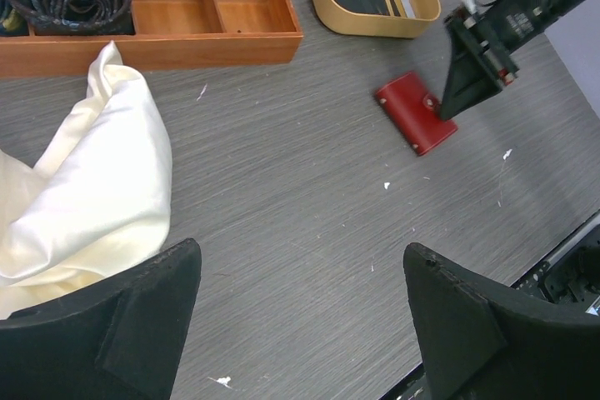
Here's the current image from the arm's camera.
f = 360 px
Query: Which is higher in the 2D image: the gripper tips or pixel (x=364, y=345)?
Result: The gripper tips.
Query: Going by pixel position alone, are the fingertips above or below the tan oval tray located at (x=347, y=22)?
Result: Below.
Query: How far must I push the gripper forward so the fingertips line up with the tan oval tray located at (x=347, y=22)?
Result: 39 cm.
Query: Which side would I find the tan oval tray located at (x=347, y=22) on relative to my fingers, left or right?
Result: Right.
